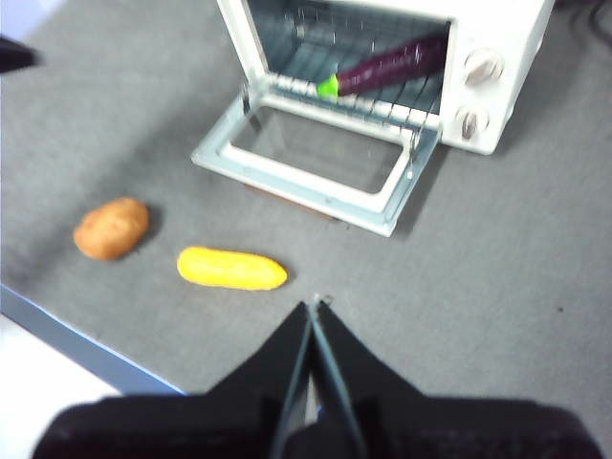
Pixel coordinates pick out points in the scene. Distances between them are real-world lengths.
What is the direct line distance between the point at (148, 264) and the point at (167, 157)? The distance from the point at (148, 264) to the point at (167, 157) is 0.176 m.
Identify whichever of the point at (381, 366) and the point at (72, 66) lies farther from the camera. Comparing the point at (72, 66) and the point at (381, 366), the more distant object is the point at (72, 66).
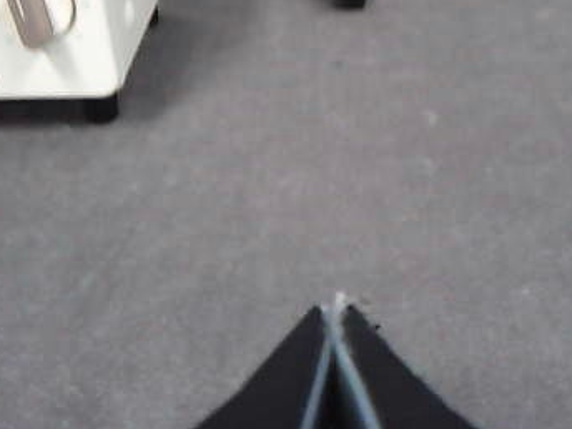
What is the direct line distance between the point at (102, 358) and the point at (271, 117)? The distance from the point at (102, 358) to the point at (271, 117) is 0.194 m.
Identify whichever of the point at (102, 358) and the point at (34, 228) lies farther from the camera. Comparing the point at (34, 228) and the point at (102, 358), the more distant object is the point at (34, 228).
